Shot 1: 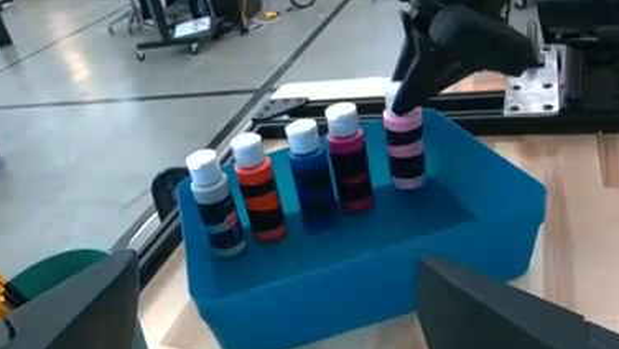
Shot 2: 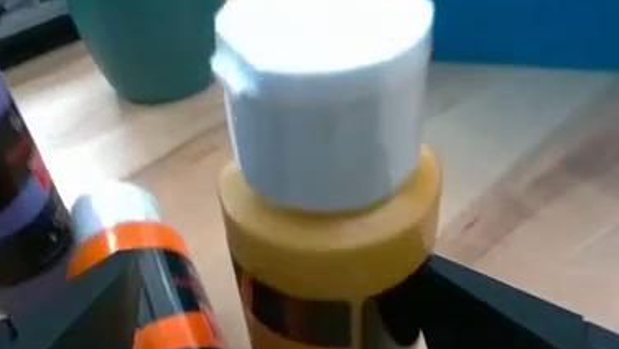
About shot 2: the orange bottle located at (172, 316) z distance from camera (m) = 0.1
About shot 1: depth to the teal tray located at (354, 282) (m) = 0.4
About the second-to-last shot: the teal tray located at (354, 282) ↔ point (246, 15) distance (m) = 4.3
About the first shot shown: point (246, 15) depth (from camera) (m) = 4.4
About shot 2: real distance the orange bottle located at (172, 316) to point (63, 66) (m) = 0.2
